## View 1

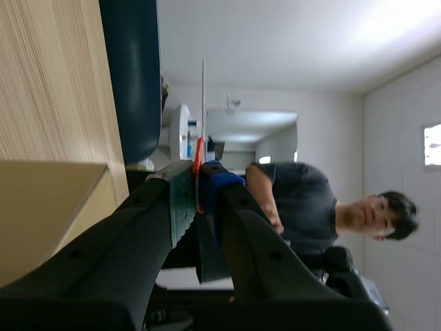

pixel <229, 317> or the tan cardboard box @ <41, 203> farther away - The tan cardboard box @ <41, 203>.
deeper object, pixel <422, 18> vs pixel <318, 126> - Pixel <318, 126>.
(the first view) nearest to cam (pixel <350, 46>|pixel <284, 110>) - Pixel <350, 46>.
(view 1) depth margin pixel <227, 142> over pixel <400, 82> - 0.88 metres.
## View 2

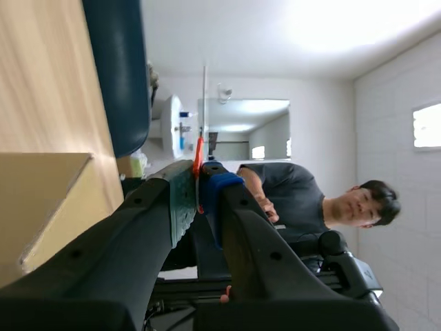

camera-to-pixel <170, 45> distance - 2.06 metres.
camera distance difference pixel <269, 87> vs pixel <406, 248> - 0.55 metres.
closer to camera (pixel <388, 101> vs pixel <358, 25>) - Pixel <358, 25>.
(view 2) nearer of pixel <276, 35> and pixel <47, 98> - Pixel <47, 98>.
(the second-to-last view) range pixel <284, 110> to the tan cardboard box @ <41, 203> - 2.71 metres.
